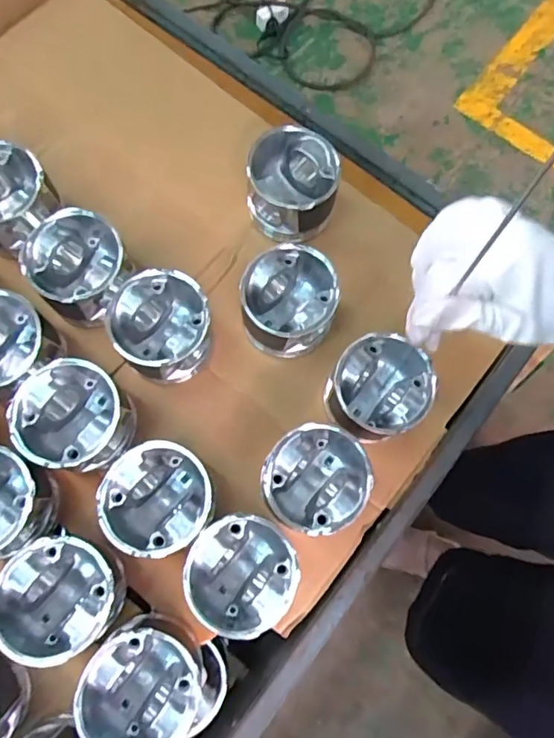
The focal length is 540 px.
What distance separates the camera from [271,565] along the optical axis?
0.479 meters

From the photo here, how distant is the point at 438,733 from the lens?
1.090 m

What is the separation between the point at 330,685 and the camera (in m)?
1.066

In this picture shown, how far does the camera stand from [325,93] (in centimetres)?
139.5

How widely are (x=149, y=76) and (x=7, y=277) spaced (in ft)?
0.978

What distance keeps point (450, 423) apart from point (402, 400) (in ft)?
0.340

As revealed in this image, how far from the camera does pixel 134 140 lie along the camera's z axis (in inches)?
24.45

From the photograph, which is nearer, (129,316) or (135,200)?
(129,316)

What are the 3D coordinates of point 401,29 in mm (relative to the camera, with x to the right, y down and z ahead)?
(340, -926, 1458)

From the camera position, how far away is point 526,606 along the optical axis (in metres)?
0.696

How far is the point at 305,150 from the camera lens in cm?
54.5

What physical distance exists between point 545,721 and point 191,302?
51.5 centimetres

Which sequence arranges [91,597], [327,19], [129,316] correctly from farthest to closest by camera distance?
[327,19]
[129,316]
[91,597]

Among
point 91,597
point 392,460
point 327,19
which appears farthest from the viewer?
point 327,19

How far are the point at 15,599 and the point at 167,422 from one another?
20.0cm

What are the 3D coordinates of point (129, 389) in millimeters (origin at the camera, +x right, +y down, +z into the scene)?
(-150, 21, 542)

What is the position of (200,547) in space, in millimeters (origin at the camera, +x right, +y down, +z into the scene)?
(-64, 149, 446)

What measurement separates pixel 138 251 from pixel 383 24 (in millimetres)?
1255

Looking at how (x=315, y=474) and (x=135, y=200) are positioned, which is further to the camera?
(x=135, y=200)

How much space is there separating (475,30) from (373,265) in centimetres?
127.5

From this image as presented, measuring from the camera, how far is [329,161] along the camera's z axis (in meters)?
0.543

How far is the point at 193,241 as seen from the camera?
0.597 metres

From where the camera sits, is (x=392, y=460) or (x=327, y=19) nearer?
(x=392, y=460)
